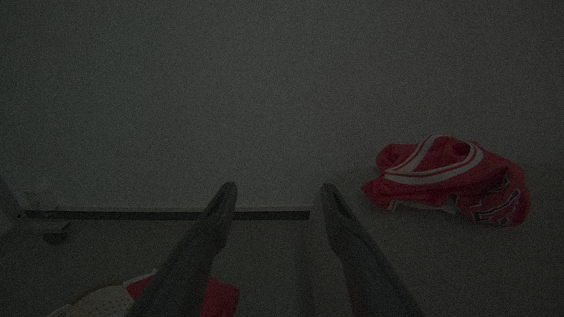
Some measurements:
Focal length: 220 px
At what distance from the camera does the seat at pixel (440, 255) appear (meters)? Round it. 0.25 m.
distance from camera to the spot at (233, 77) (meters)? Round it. 0.61 m.
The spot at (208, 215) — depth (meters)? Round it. 0.09 m.
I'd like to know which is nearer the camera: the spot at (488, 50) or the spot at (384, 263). The spot at (384, 263).
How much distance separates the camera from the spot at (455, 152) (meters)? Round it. 0.29 m.
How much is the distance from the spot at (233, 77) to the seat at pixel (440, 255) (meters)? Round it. 0.61 m.
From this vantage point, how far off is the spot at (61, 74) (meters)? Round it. 0.60 m.
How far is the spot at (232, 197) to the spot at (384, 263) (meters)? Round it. 0.07 m.
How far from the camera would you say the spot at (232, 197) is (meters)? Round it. 0.10 m.
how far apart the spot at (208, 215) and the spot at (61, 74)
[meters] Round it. 0.87 m.
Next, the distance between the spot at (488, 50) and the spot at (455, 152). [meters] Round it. 0.52 m.
